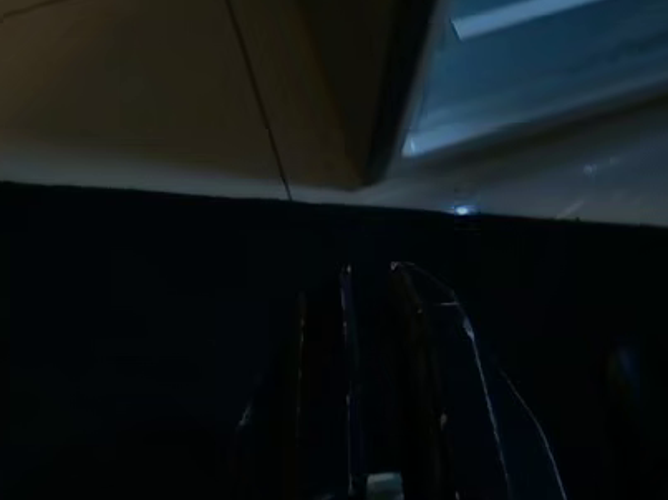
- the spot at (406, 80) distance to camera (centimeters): 40.8
